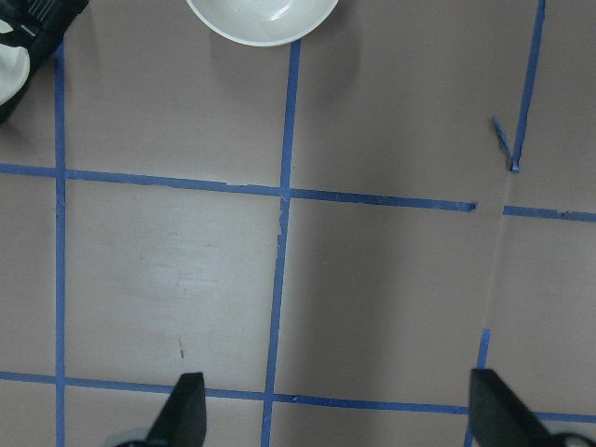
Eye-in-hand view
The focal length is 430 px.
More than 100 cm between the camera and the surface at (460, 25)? No
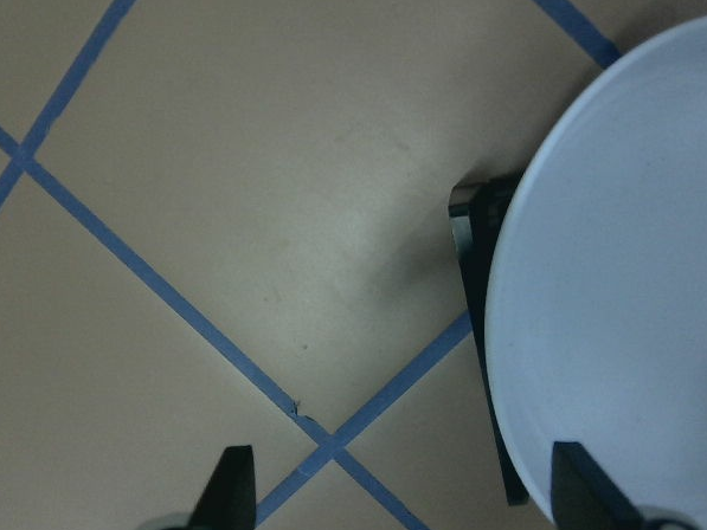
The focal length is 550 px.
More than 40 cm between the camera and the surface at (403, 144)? No
